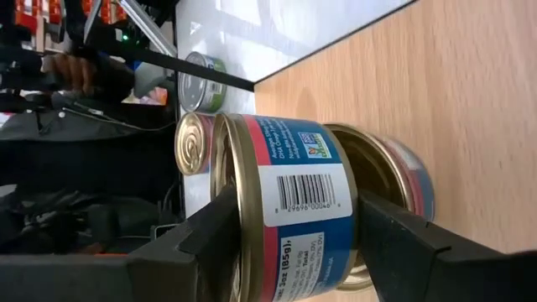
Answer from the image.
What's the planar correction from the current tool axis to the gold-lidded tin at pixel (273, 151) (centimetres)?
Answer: 1.0 cm to the left, then 2.3 cm up.
